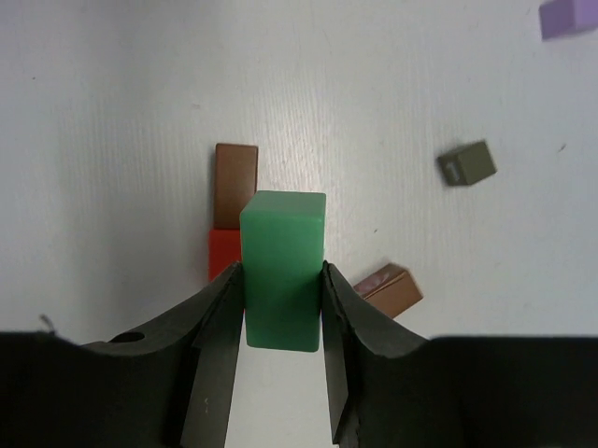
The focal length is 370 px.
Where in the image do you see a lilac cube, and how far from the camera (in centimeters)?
(567,17), 30.6 centimeters

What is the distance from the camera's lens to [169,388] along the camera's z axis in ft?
0.198

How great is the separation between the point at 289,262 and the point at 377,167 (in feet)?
0.646

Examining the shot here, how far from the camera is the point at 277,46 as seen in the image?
0.283 m

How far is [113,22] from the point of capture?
10.24 inches

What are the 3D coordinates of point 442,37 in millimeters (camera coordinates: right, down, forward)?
(121, -163, 307)

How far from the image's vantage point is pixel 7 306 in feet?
0.864

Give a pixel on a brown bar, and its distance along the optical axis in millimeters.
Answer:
[235,172], 257 millimeters

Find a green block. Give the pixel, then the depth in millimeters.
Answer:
(282,271), 135 millimeters

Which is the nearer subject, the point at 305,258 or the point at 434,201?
the point at 305,258

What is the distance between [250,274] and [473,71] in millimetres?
290

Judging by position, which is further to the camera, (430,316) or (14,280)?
(430,316)

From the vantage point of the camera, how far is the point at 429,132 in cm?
31.2

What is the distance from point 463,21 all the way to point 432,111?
0.081 metres

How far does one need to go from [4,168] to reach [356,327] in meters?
0.288

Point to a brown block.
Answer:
[391, 290]

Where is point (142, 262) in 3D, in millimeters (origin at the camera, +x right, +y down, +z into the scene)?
(-120, 25, 278)

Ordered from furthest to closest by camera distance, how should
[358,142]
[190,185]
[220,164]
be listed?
[358,142] → [190,185] → [220,164]

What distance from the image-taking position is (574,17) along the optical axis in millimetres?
302

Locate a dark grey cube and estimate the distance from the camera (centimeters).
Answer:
(467, 165), 29.0 centimeters

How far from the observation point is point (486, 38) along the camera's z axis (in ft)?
1.031

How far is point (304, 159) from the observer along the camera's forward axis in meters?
0.295

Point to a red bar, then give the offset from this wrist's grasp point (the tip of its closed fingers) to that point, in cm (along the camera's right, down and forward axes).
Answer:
(222, 255), offset (-4.8, 0.2, 11.0)
